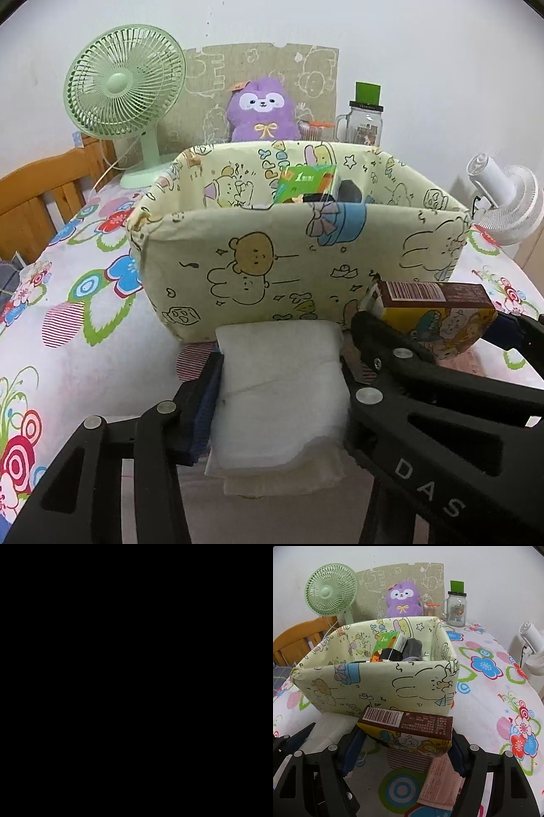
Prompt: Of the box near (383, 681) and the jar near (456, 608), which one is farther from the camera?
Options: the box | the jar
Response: the jar

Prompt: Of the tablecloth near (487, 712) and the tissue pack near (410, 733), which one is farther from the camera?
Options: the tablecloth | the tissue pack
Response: the tablecloth

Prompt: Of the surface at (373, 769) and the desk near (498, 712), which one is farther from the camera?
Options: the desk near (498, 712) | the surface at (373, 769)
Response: the desk near (498, 712)

